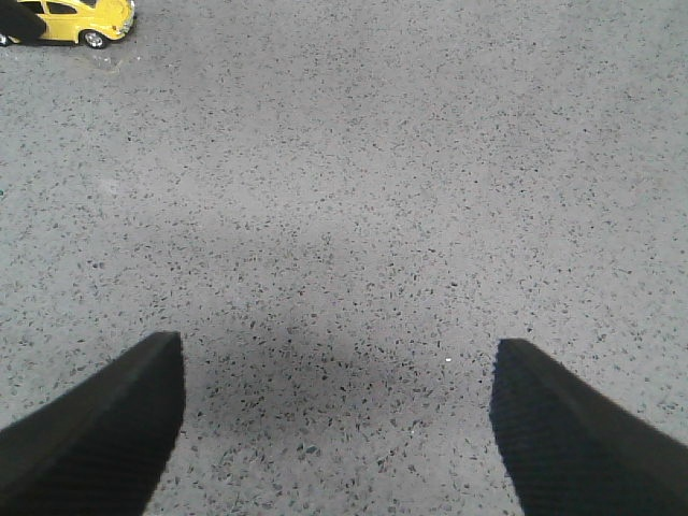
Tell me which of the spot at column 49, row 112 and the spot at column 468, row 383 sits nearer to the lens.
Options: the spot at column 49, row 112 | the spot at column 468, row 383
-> the spot at column 468, row 383
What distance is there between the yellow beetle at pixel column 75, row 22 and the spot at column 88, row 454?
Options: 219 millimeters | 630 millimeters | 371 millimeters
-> 371 millimeters
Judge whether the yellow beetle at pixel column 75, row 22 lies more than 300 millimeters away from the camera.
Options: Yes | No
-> Yes
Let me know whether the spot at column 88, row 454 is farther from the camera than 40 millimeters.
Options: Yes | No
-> Yes
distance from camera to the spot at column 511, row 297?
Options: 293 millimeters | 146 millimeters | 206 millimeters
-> 293 millimeters
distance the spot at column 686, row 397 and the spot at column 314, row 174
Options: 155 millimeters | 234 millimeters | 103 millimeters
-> 234 millimeters
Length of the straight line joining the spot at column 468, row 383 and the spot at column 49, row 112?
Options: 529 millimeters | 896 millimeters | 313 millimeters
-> 313 millimeters
